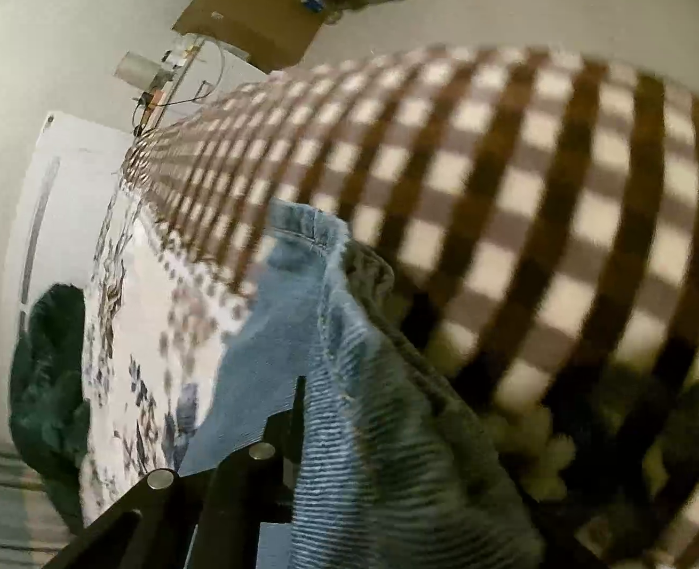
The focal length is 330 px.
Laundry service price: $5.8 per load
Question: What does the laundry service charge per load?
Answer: $5.8

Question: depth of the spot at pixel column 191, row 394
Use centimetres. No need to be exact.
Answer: Estimated at 21 cm.

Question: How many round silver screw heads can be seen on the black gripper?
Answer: Two

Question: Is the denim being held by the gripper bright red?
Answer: No, the denim is blue.

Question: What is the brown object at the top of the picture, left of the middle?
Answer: A cardboard box

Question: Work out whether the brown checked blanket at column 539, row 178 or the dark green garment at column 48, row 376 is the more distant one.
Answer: Looks like the dark green garment.

